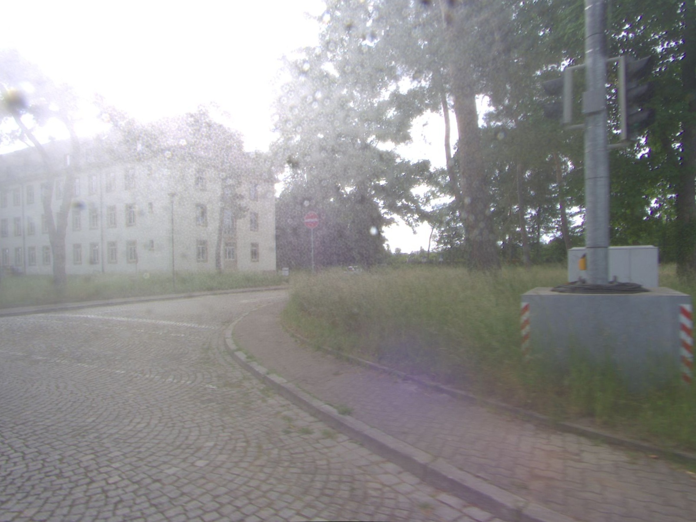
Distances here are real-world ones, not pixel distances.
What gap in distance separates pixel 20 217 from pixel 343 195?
51.4 metres

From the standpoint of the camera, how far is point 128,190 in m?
42.4

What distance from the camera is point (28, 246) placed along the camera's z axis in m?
50.7

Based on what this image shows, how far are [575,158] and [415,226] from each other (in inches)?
478

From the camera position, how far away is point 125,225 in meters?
42.6

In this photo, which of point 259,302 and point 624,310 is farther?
point 259,302

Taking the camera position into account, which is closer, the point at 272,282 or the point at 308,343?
the point at 308,343

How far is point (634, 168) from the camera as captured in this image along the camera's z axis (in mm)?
13894

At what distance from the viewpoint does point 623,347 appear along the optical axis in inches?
158

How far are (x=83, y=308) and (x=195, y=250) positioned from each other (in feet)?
86.4

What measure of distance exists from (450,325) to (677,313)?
102 inches

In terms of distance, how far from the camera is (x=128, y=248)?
42391 millimetres

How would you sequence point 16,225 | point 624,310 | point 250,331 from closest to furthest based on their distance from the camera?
point 624,310 < point 250,331 < point 16,225

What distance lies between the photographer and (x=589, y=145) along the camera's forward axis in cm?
474

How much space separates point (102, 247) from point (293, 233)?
3844cm

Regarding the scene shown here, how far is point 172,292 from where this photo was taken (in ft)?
77.7

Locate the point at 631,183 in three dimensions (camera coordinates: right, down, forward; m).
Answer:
(9.19, -2.42, 14.06)

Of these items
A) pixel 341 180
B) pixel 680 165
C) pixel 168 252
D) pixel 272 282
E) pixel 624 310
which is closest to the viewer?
pixel 624 310

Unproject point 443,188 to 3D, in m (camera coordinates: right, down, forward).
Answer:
(4.98, -3.63, 22.43)

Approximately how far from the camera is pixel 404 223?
20183 mm

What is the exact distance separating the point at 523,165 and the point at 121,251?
142 ft

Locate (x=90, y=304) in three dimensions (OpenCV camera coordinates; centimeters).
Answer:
(-1090, 179, 1787)
